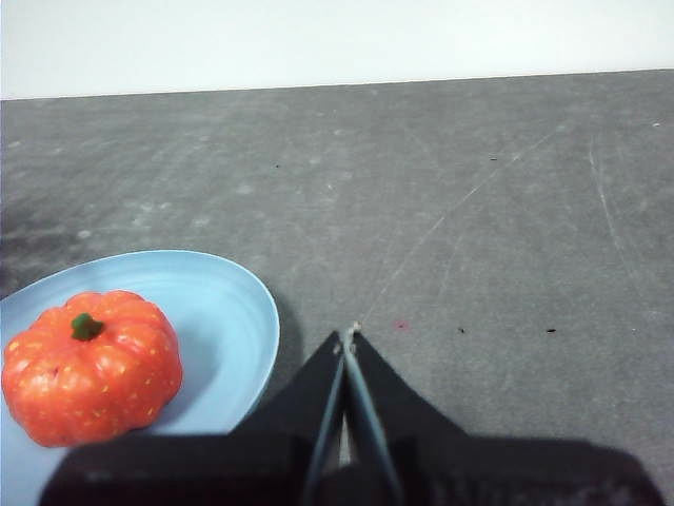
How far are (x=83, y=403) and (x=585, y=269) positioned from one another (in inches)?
12.24

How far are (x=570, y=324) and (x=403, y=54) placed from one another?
0.532m

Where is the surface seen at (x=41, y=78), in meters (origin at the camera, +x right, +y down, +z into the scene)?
(-0.492, -0.281, 0.770)

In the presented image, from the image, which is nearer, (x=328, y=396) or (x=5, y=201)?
(x=328, y=396)

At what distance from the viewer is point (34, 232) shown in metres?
0.425

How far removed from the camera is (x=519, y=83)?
67.2 cm

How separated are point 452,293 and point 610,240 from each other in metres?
0.134

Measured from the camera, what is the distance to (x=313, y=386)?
9.5 cm

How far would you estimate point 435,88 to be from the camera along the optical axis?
26.88 inches

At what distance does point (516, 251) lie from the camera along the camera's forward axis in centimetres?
35.4

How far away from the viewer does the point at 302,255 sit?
370mm

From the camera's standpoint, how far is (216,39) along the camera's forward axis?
0.715 m

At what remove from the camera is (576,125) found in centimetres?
53.0

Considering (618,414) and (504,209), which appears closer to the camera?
(618,414)

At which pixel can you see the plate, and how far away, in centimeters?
[232,306], 31.5 centimeters

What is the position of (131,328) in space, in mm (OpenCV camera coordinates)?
(-104, 37, 232)

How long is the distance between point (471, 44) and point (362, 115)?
0.211m

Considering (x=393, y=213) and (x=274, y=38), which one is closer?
(x=393, y=213)
